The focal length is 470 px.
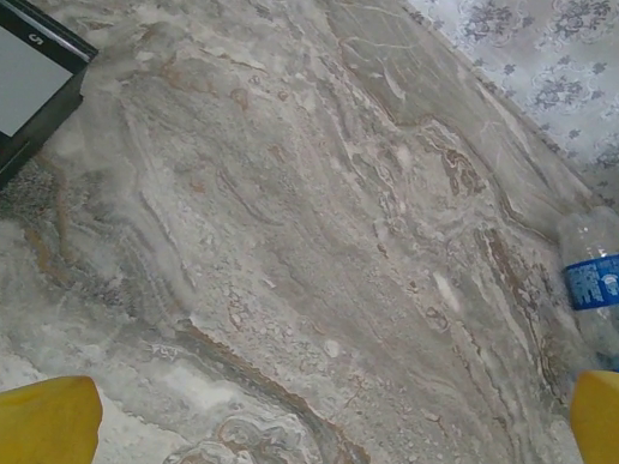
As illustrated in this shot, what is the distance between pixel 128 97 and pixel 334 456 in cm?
22.6

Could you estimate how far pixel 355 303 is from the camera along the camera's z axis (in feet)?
0.972

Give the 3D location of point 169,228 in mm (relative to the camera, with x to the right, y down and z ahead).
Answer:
(-73, -2, 248)

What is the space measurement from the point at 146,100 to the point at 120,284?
10.8cm

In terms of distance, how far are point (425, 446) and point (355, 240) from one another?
5.32 inches

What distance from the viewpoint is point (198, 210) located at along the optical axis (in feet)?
0.856

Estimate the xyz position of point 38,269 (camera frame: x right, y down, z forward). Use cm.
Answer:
(-11.9, 1.6, 21.0)

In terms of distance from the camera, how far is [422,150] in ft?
1.275

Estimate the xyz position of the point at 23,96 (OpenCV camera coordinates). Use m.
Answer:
(-0.115, -0.055, 0.191)

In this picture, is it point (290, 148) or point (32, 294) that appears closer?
point (32, 294)

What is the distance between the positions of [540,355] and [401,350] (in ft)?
0.500

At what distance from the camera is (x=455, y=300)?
0.346 meters

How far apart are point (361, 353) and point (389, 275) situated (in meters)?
0.060

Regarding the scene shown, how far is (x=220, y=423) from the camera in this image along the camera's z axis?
228mm

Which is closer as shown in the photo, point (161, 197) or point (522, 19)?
point (161, 197)

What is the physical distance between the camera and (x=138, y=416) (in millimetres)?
211

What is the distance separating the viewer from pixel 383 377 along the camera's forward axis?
11.34 inches

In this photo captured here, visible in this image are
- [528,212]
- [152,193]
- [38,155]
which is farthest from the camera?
[528,212]

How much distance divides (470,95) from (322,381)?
13.22 inches

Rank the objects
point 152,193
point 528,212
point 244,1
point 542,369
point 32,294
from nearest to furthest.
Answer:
point 32,294
point 152,193
point 244,1
point 542,369
point 528,212

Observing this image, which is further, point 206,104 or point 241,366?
point 206,104

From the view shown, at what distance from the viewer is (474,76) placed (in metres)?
0.482

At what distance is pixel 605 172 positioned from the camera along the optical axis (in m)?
0.557
